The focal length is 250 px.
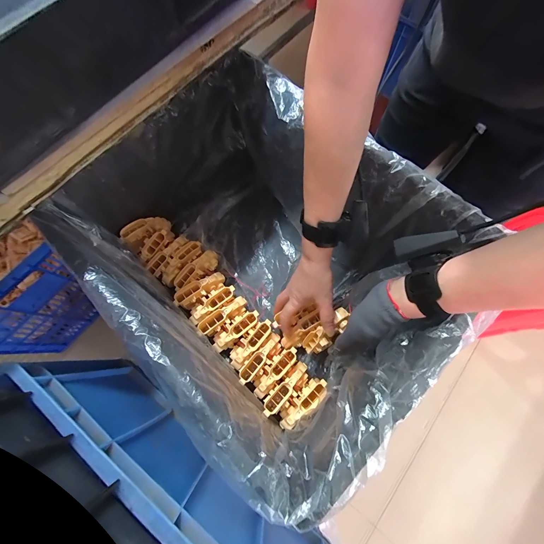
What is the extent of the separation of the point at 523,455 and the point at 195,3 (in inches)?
52.60

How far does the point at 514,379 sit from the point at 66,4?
4.425 ft

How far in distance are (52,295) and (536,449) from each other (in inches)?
61.60

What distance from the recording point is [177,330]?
36.9cm

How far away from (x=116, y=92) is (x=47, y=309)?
0.813m

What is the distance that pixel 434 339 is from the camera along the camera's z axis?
0.922 ft

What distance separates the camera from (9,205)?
0.905 ft

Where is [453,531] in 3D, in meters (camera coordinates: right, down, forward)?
(0.526, 0.753, 0.739)

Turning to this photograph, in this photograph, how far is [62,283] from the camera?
80.2 centimetres

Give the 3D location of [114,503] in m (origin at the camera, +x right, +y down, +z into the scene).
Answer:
(-0.153, 0.225, 0.247)

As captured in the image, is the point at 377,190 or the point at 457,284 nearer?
the point at 457,284

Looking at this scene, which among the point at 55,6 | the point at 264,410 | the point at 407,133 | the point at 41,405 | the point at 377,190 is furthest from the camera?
the point at 407,133

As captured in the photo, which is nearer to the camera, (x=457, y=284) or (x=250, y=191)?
(x=457, y=284)

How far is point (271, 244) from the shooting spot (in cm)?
56.7

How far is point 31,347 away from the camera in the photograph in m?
0.845

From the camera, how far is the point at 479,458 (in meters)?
0.806

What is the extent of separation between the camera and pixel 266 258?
562 mm

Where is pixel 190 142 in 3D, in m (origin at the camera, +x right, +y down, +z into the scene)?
(-0.150, -0.240, 0.470)

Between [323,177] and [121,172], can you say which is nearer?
[323,177]

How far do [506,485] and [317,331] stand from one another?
35.47 inches

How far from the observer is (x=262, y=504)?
24.3 cm

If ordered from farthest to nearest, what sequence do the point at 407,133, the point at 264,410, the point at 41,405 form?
1. the point at 407,133
2. the point at 264,410
3. the point at 41,405

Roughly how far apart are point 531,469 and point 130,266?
4.056 ft
